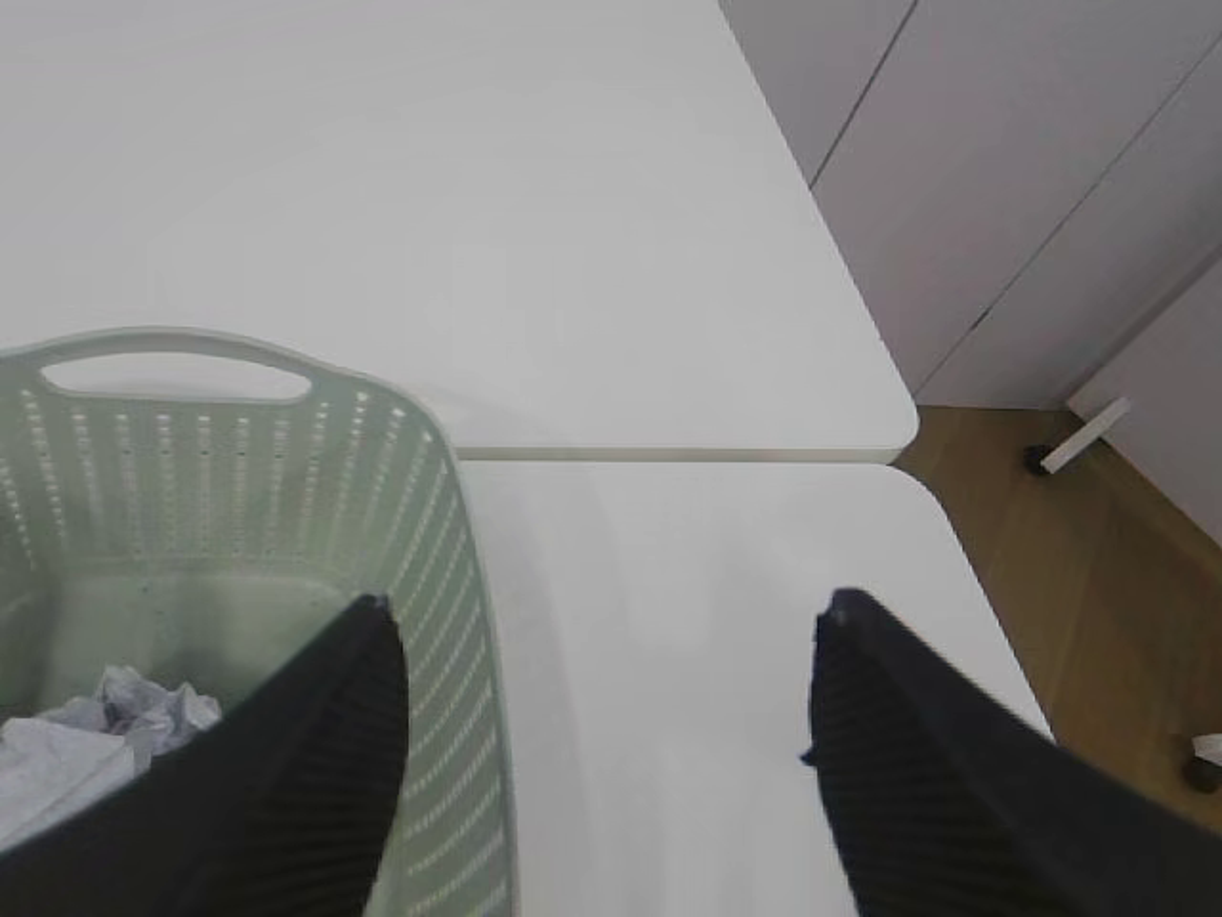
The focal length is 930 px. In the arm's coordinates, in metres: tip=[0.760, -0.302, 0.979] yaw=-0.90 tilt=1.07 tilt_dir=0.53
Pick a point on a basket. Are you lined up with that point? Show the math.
Basket: pixel (430, 575)
Going straight down, the gripper lands at: (451, 861)
Error right in the picture ~ -0.012 m
Error up in the picture ~ 0.080 m
Picture right, in the arm's axes = (cos(yaw), sin(yaw)) = (cos(-0.90), sin(-0.90)) = (0.622, -0.783)
Picture up, in the arm's axes = (-sin(yaw), cos(yaw)) = (0.783, 0.622)
Move = error right * picture right + error up * picture up = -0.012 * (0.622, -0.783) + 0.080 * (0.783, 0.622) = (0.055, 0.059) m
Target = tip + move = (0.760, -0.302) + (0.055, 0.059) = (0.815, -0.243) m
Length of the move = sqrt(0.055**2 + 0.059**2) = 0.081 m
Lined up (within 0.02 m)? 0.081 >= 0.02, so no
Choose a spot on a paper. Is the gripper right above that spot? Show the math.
Paper: pixel (96, 734)
Going straight down, the gripper lands at: (451, 861)
Error right in the picture ~ -0.087 m
Error up in the picture ~ 0.024 m
Picture right, in the arm's axes = (cos(yaw), sin(yaw)) = (cos(-0.90), sin(-0.90)) = (0.622, -0.783)
Picture up, in the arm's axes = (-sin(yaw), cos(yaw)) = (0.783, 0.622)
Move = error right * picture right + error up * picture up = -0.087 * (0.622, -0.783) + 0.024 * (0.783, 0.622) = (-0.035, 0.083) m
Target = tip + move = (0.760, -0.302) + (-0.035, 0.083) = (0.725, -0.219) m
Length of the move = sqrt((-0.035)**2 + 0.083**2) = 0.090 m
Lined up (within 0.02 m)? 0.090 >= 0.02, so no
